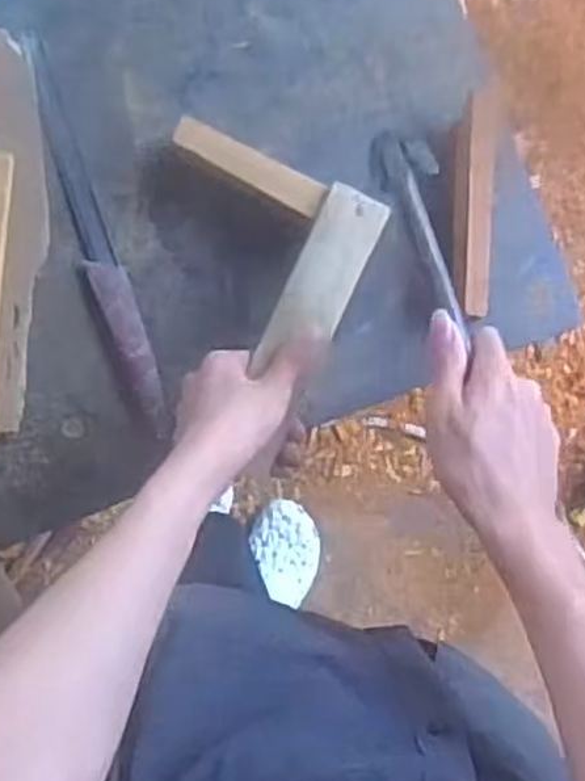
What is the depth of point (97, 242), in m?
0.712
